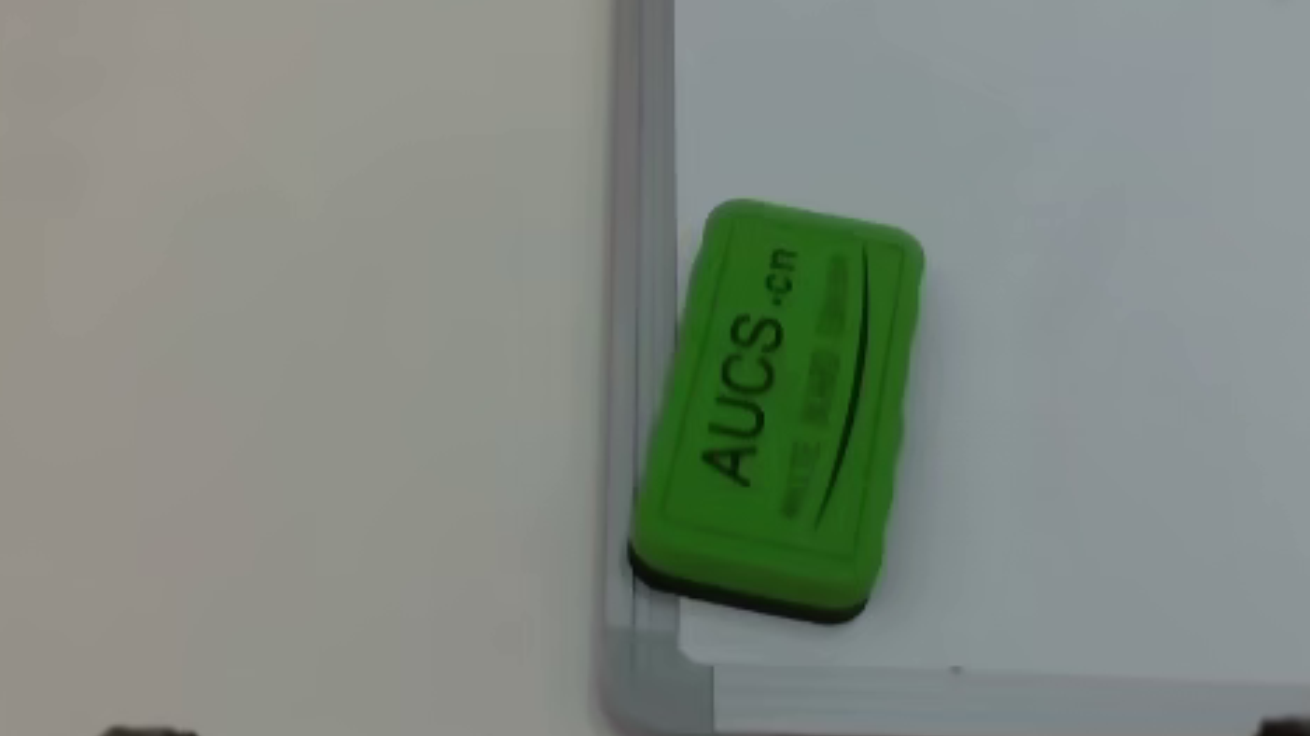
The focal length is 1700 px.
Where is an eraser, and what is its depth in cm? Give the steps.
Position in the image: (779, 409)
Opposite edges: (664, 387), (903, 434)
Span in the image = √((903 - 664)² + (434 - 387)²) = 244 px
Real span ≈ 5.8 cm
Depth = focal length · real span / span in the image = 1700 · 5.8 / 244 = 40.4 cm
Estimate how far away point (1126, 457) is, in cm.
43.3
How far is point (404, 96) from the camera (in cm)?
48.6
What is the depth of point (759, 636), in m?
0.394
